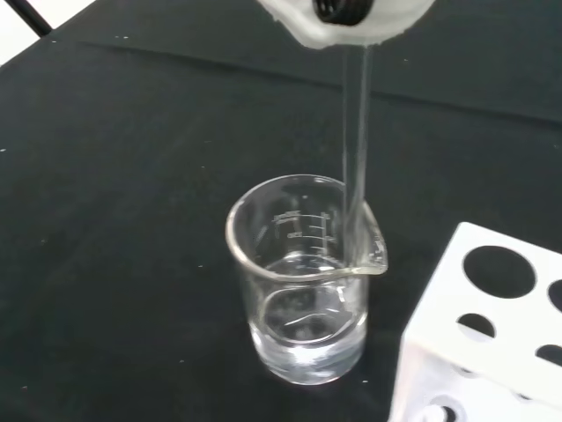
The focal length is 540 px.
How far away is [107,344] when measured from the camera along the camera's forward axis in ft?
1.066

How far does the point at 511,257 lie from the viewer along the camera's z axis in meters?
0.245

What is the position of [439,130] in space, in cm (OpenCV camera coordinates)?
(12.9, -6.5, 44.0)

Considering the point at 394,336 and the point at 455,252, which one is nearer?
the point at 455,252

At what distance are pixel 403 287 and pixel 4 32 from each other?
1.796 ft

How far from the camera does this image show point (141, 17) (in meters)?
0.623

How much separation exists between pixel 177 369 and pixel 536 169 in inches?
11.43

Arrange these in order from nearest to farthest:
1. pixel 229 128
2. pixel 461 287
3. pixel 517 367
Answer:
1. pixel 517 367
2. pixel 461 287
3. pixel 229 128

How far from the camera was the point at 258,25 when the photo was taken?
0.589 meters

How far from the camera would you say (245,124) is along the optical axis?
0.466 metres

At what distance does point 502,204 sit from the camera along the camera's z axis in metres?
0.378

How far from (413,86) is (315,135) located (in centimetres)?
10.8

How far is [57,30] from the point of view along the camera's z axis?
0.614 metres

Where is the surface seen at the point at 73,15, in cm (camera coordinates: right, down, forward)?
(-24.5, -23.2, 64.4)

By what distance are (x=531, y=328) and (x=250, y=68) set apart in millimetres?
388

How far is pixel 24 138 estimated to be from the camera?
0.475 m

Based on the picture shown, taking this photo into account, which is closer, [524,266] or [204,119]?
[524,266]

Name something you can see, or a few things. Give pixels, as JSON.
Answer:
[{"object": "beaker", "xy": [306, 277]}]
